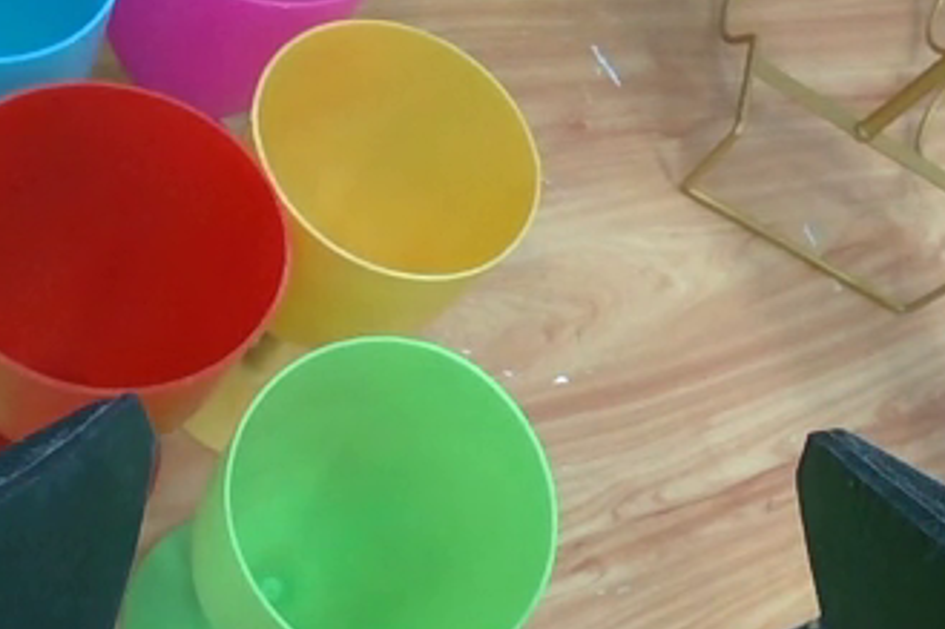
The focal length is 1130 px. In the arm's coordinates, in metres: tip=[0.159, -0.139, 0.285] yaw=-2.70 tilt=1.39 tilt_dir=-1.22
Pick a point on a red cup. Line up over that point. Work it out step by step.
Red cup: pixel (99, 225)
Spot straight below the gripper: (249, 622)
Offset right in the picture: about -0.046 m
Offset up in the picture: about 0.114 m
Picture right, in the arm's axes = (cos(yaw), sin(yaw)) = (cos(-2.70), sin(-2.70)) = (-0.904, -0.427)
Picture up, in the arm's axes = (-sin(yaw), cos(yaw)) = (0.427, -0.904)
Move = offset right * picture right + offset up * picture up = -0.046 * (-0.904, -0.427) + 0.114 * (0.427, -0.904) = (0.090, -0.083) m
New position = tip + move = (0.159, -0.139) + (0.090, -0.083) = (0.249, -0.222) m
Length of the move = sqrt(0.090^2 + (-0.083)^2) = 0.122 m
Already lined up (within 0.02 m)? 0.122 >= 0.02, so no
